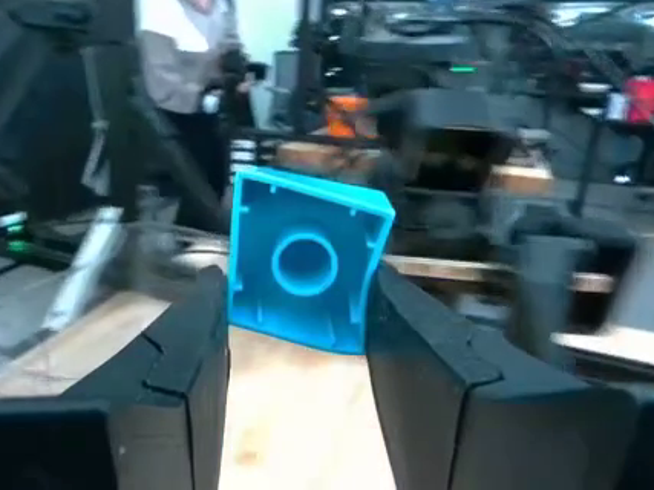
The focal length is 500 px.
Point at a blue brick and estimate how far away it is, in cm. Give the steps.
Position in the image: (307, 259)
Endpoints: (285, 339), (318, 179)
Apparent span = √((318 - 285)² + (339 - 179)²) = 163 px
True span ≈ 3.3 cm
Depth = focal length × true span / apparent span = 500 × 3.3 / 163 = 10.1 cm
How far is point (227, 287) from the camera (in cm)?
9.8
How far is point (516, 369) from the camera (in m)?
0.063
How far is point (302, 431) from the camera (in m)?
0.407
